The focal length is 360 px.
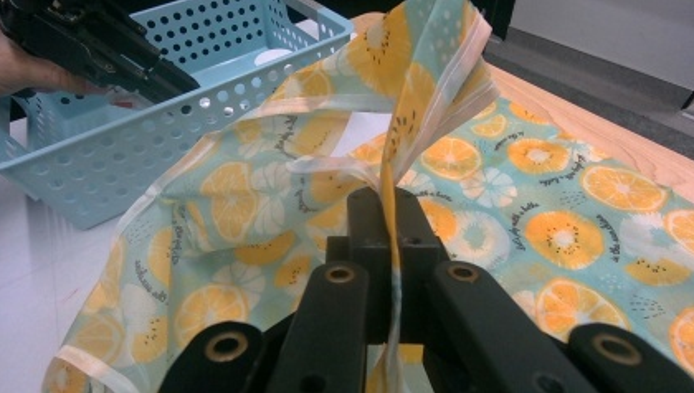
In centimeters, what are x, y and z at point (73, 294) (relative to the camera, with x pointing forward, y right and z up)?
(25.5, -19.6, -7.1)

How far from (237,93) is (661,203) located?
31.7 cm

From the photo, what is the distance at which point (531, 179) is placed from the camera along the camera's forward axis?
279 millimetres

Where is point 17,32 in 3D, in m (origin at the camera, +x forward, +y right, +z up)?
(0.234, -0.216, 0.108)

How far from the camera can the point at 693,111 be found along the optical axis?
1.236m

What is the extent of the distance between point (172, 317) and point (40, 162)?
0.138m

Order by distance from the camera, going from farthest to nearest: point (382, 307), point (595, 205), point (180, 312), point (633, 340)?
point (595, 205), point (180, 312), point (382, 307), point (633, 340)

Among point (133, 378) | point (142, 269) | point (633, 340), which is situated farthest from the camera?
point (142, 269)

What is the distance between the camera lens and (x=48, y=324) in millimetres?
241

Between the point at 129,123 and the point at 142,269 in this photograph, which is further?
the point at 129,123

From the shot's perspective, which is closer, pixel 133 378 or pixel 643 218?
pixel 133 378

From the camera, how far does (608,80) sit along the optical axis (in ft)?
4.616

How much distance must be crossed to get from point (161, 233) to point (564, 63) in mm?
1771

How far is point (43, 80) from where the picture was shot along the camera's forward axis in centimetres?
25.3

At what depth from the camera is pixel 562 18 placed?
1.453 meters

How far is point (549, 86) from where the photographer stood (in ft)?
4.733

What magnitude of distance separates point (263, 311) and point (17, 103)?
1.139 feet

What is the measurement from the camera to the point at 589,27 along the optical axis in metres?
1.389

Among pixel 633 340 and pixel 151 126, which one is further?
pixel 151 126

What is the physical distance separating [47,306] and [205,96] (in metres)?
0.187

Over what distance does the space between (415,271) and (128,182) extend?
28.0cm

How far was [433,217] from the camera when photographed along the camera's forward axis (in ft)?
0.875

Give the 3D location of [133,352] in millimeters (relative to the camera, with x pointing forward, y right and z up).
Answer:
(183, -110, -80)
